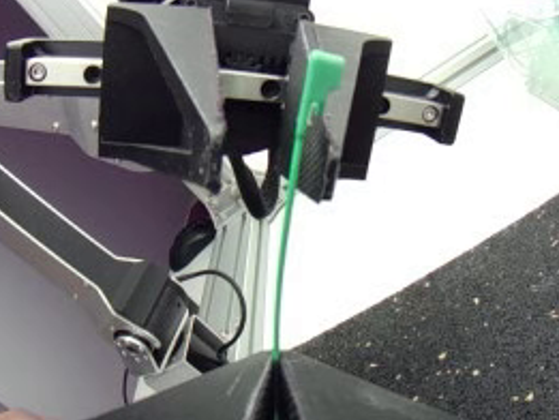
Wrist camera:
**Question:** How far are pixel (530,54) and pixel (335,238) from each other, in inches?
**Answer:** 12.6

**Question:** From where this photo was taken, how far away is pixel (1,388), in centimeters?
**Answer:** 120.0

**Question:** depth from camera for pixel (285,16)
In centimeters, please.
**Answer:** 16.7

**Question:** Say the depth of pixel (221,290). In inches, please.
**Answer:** 24.3

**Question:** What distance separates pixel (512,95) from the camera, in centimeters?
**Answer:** 56.8

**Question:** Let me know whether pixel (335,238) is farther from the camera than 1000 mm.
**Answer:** No

